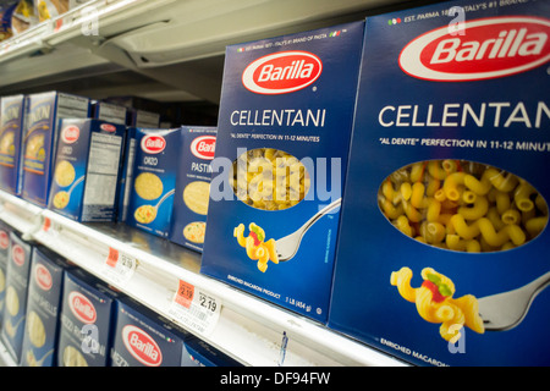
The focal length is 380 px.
1. Looking from the camera, how much further away is the blue pasta box at (284, 166) than the spot at (446, 330)?
7.0 cm
2. Where along the depth axis is the spot at (515, 6), counting from the camera?
19.2 cm
3. Which sits in front relative to the camera, the small blue box at (193, 187) or the spot at (544, 92)?
the spot at (544, 92)
4. how far apart the spot at (544, 92) and the spot at (446, 330)
13.1 cm
5. How far from the camera would you say the spot at (545, 159) is?
18.4 cm
